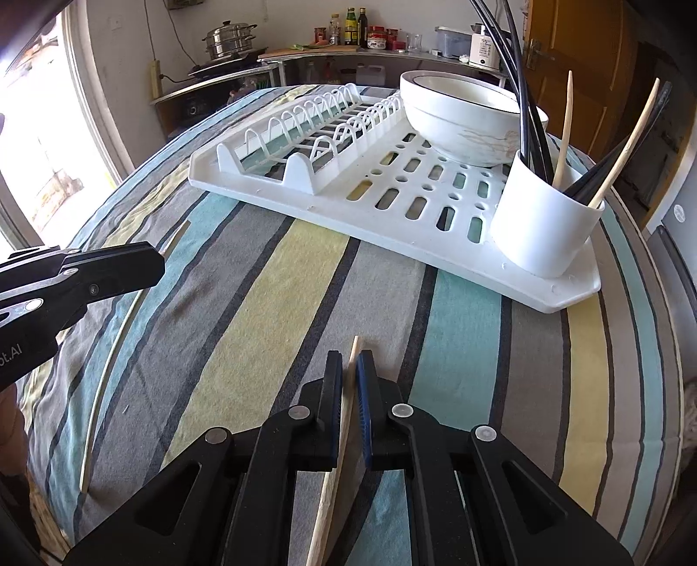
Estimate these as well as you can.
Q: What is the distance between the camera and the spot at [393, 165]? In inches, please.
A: About 8.6 inches.
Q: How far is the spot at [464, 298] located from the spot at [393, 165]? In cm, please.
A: About 13.9 centimeters.
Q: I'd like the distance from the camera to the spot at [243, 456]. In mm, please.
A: About 64 millimeters.
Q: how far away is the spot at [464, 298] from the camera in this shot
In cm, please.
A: About 14.7 centimeters.
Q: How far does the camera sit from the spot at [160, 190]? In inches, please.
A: About 9.2 inches.
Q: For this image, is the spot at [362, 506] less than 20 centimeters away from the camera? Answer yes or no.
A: Yes.
